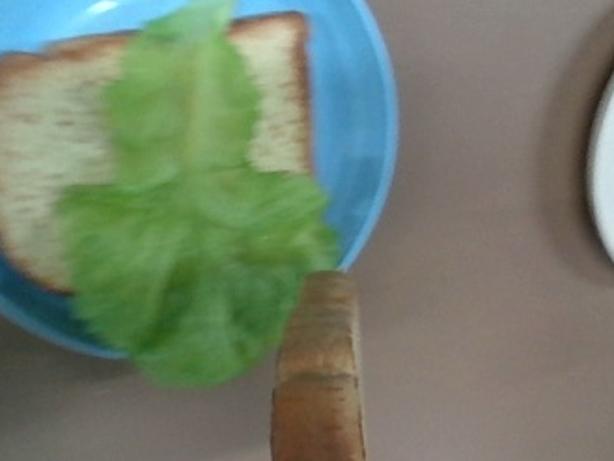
The photo places the point at (x=344, y=428) at a depth of 13.1 cm.
Ranking the point at (x=262, y=288) and the point at (x=471, y=252) by depth, the farther comes out as the point at (x=471, y=252).
The depth of the point at (x=4, y=441) is 34.8 cm.
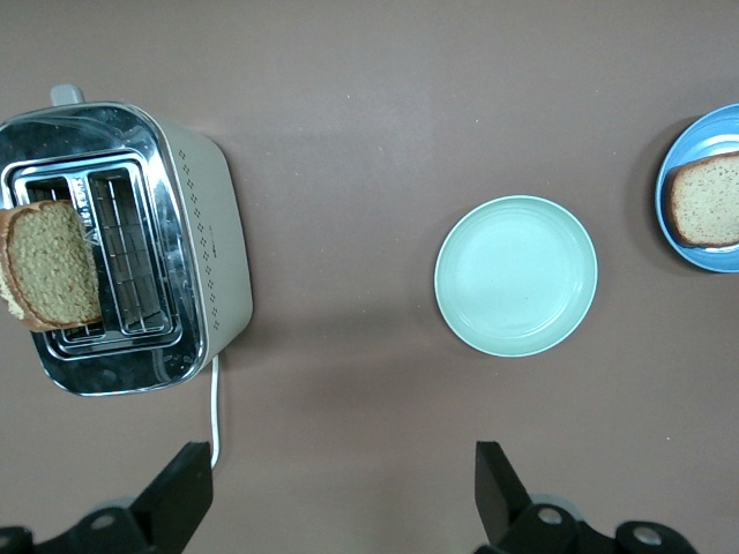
The photo places the point at (x=10, y=201) at a depth of 36.9 cm.
Ranking the point at (x=27, y=241) and the point at (x=597, y=416) by depth, the farther comes out as the point at (x=597, y=416).
The depth of the point at (x=311, y=182) is 54.4 cm.
